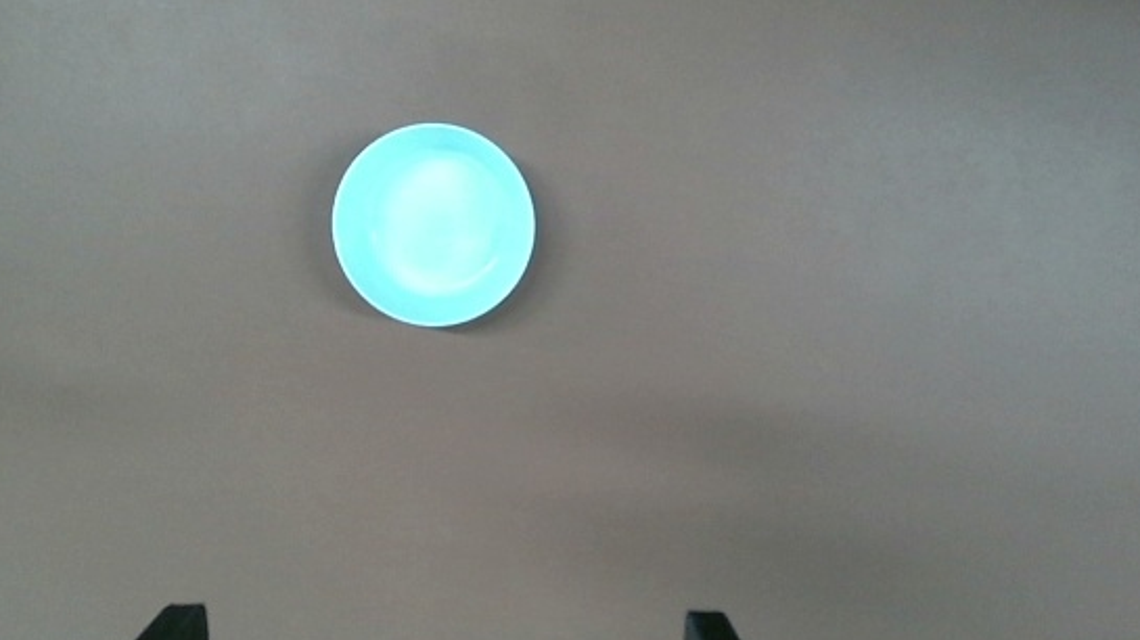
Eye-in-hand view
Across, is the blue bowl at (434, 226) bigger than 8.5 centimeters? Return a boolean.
True
